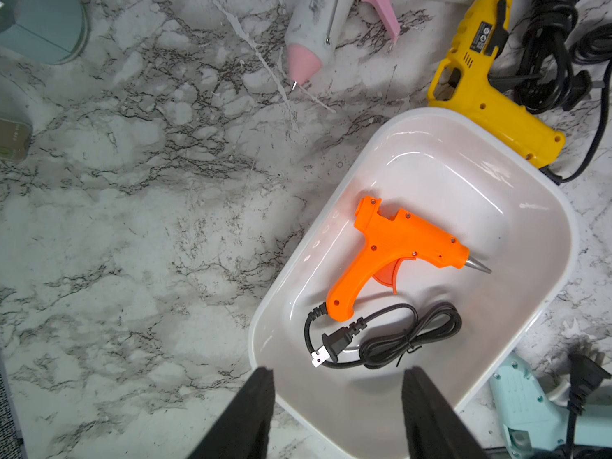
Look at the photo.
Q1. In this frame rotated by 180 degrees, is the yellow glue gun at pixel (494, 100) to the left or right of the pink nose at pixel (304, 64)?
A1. Left.

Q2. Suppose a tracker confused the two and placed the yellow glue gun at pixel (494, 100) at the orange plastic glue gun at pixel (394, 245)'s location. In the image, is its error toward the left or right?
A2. Left.

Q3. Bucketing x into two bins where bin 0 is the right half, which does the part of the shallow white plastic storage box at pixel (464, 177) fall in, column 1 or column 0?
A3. Column 0.

